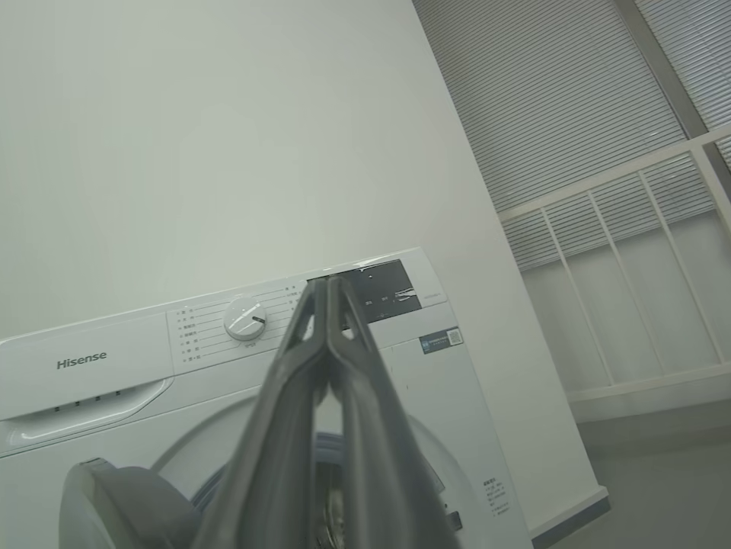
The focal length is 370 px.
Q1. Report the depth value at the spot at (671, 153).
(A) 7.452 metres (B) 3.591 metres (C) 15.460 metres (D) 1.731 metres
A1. D

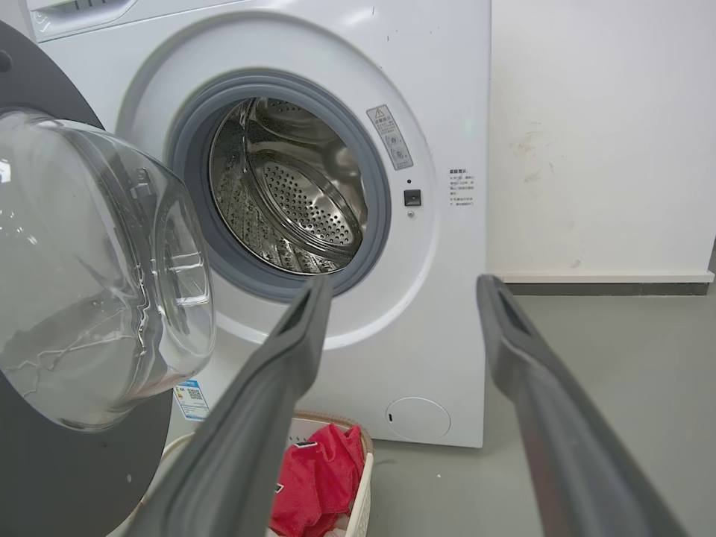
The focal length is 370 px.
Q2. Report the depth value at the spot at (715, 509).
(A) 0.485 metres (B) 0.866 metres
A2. A

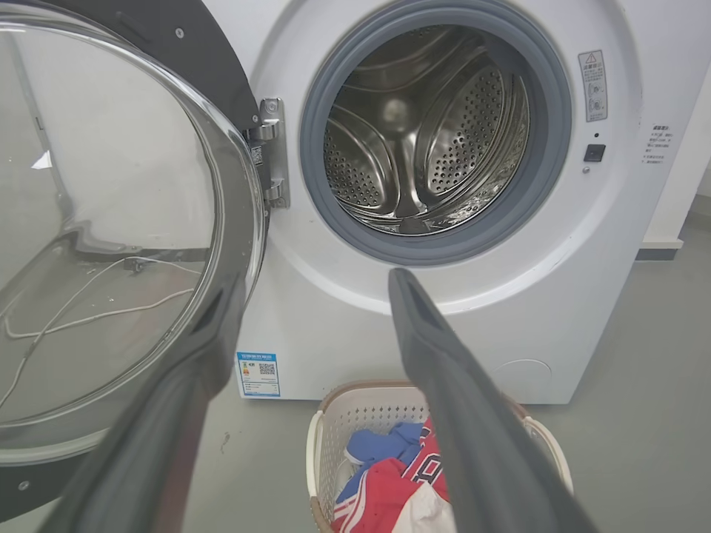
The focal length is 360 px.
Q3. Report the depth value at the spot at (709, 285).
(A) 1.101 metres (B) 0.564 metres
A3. A

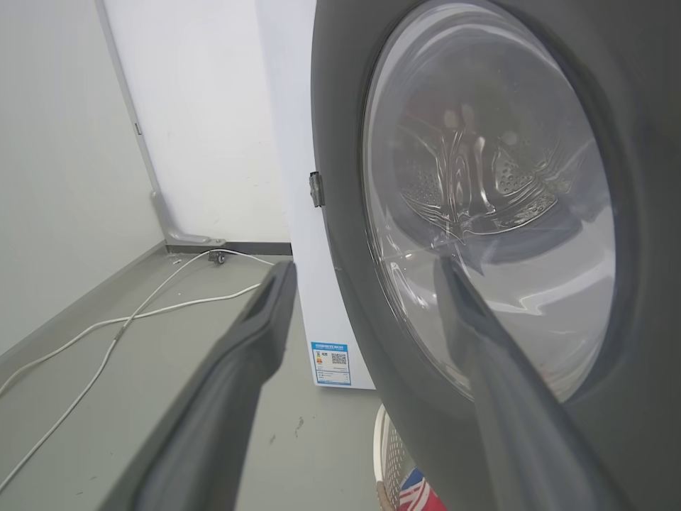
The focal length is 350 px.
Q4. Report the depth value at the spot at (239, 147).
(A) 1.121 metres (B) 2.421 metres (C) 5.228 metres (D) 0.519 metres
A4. A

